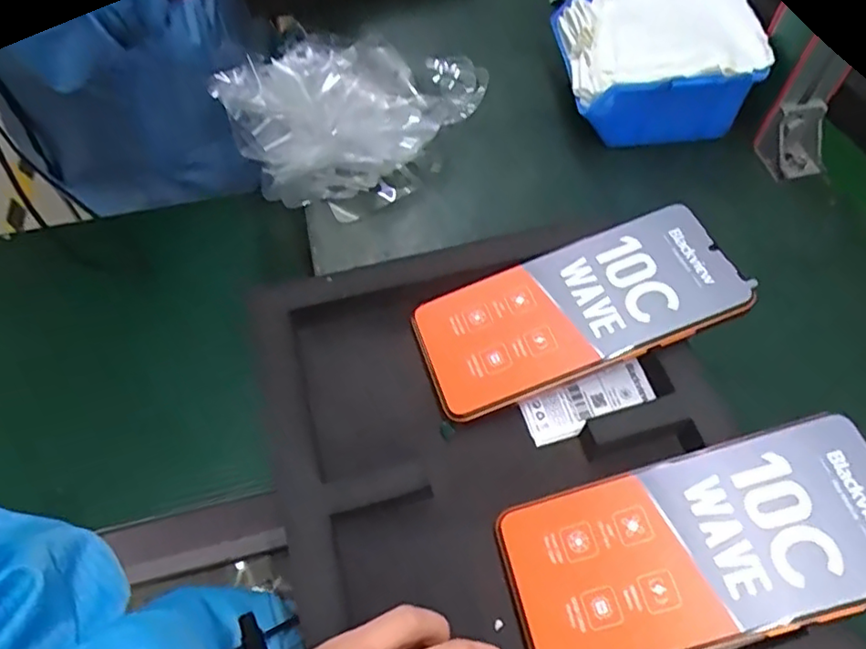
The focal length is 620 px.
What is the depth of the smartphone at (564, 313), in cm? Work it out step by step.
Opposite edges: (426, 367), (725, 254)
Physical size parallel to the image plane ≈ 17.2 cm
Size in pixels = √((725 - 426)² + (367 - 254)²) = 320 px
Depth = focal length · physical size / size in pixels = 620 · 17.2 / 320 = 33.3 cm
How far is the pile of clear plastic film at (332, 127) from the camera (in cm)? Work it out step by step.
Opposite edges: (208, 82), (489, 82)
Physical size parallel to the image plane ≈ 22.6 cm
Size in pixels = 489 - 208 = 281 px
Depth = focal length · physical size / size in pixels = 620 · 22.6 / 281 = 49.9 cm
